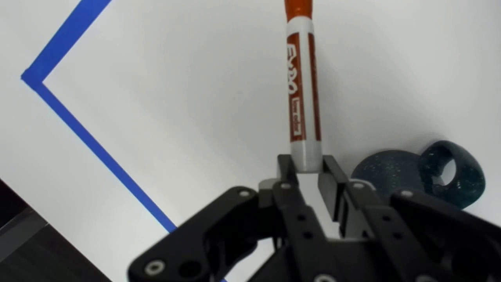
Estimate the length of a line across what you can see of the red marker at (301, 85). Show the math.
Actual size ≈ 1.6 cm
Opposite edges: (288, 86), (317, 85)
Size in the image = √((317 - 288)² + (86 - 85)²) = 29 px
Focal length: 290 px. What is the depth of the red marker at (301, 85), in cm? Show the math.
Depth = focal length × actual size / size in the image = 290 × 1.6 / 29 = 16.0 cm
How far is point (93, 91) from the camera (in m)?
0.373
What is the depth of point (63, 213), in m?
0.516
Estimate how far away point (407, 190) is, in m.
0.122
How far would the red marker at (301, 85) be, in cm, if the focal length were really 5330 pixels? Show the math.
Depth = focal length × actual size / size in the image = 5330 × 1.6 / 29 = 294.1 cm
